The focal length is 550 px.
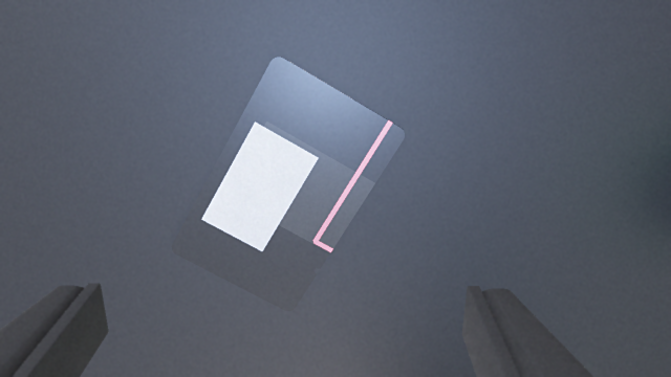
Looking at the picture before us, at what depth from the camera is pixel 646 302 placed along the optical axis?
0.217m

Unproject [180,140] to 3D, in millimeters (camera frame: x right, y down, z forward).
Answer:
(-56, -17, 199)

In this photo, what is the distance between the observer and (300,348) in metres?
0.226

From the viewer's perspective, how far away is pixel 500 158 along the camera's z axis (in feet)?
0.654

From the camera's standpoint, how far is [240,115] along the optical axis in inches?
7.70

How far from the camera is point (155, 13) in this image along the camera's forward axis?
18.5 centimetres

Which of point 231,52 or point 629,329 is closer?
point 231,52

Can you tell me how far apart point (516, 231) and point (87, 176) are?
0.162 metres

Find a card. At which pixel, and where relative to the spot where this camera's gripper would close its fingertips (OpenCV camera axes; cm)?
(286,185), offset (-0.8, -2.4, 9.6)

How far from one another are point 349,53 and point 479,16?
0.148ft

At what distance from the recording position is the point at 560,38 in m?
0.186

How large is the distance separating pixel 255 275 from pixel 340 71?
85 millimetres

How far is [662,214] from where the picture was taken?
20.5cm

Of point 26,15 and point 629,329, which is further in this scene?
point 629,329

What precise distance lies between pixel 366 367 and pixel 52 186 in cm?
14.2

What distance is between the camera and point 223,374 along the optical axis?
230mm

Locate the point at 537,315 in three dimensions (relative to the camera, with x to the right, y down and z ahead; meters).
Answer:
(0.080, 0.051, 0.219)

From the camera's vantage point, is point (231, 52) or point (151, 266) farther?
point (151, 266)
